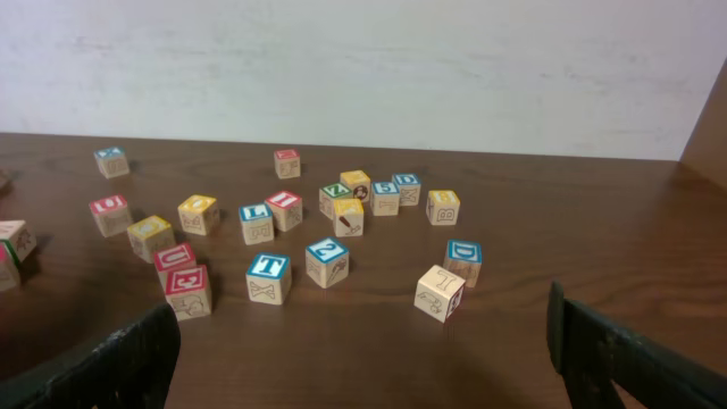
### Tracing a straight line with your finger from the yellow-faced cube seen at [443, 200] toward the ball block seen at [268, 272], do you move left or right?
Left

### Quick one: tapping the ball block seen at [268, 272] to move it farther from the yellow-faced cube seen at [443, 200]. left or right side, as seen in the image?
Right

